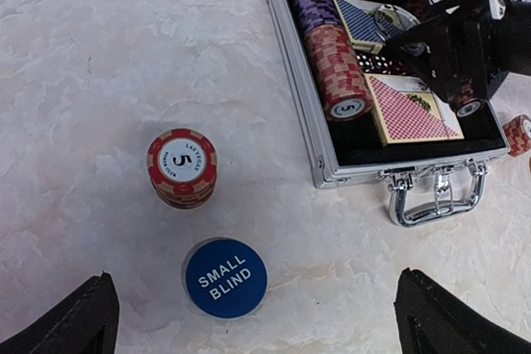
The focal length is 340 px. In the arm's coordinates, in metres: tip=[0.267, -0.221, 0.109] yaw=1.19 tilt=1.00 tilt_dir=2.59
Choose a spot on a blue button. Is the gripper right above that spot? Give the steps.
Blue button: at (225, 271)
Where the gripper would land: (211, 302)
Offset right in the picture ≈ 0.008 m
Offset up in the picture ≈ 0.020 m
Picture right, in the arm's axes = (cos(yaw), sin(yaw)) = (cos(1.19), sin(1.19)) = (0.372, 0.928)
Picture up, in the arm's axes = (-sin(yaw), cos(yaw)) = (-0.928, 0.372)
Move = offset right · picture right + offset up · picture up = 0.008 · (0.372, 0.928) + 0.020 · (-0.928, 0.372) = (-0.016, 0.015) m
Target = tip + move = (0.267, -0.221) + (-0.016, 0.015) = (0.251, -0.206) m
Distance to move = √((-0.016)² + 0.015²) = 0.022 m
Lined up (within 0.02 m)? 0.022 ≥ 0.02, so no
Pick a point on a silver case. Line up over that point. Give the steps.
Silver case: at (328, 173)
Where the gripper would land: (211, 302)
Offset right in the picture ≈ 0.071 m
Offset up in the picture ≈ 0.079 m
Picture right, in the arm's axes = (cos(yaw), sin(yaw)) = (cos(1.19), sin(1.19)) = (0.372, 0.928)
Picture up, in the arm's axes = (-sin(yaw), cos(yaw)) = (-0.928, 0.372)
Move = offset right · picture right + offset up · picture up = 0.071 · (0.372, 0.928) + 0.079 · (-0.928, 0.372) = (-0.047, 0.095) m
Target = tip + move = (0.267, -0.221) + (-0.047, 0.095) = (0.220, -0.126) m
Distance to move = √((-0.047)² + 0.095²) = 0.106 m
Already lined up (within 0.02 m)? 0.106 ≥ 0.02, so no
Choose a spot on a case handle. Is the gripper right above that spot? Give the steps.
Case handle: at (439, 209)
Where the gripper would land: (211, 302)
Offset right in the picture ≈ 0.172 m
Offset up in the picture ≈ 0.057 m
Picture right, in the arm's axes = (cos(yaw), sin(yaw)) = (cos(1.19), sin(1.19)) = (0.372, 0.928)
Picture up, in the arm's axes = (-sin(yaw), cos(yaw)) = (-0.928, 0.372)
Move = offset right · picture right + offset up · picture up = 0.172 · (0.372, 0.928) + 0.057 · (-0.928, 0.372) = (0.011, 0.181) m
Target = tip + move = (0.267, -0.221) + (0.011, 0.181) = (0.278, -0.040) m
Distance to move = √(0.011² + 0.181²) = 0.181 m
Lined up (within 0.02 m)? 0.181 ≥ 0.02, so no
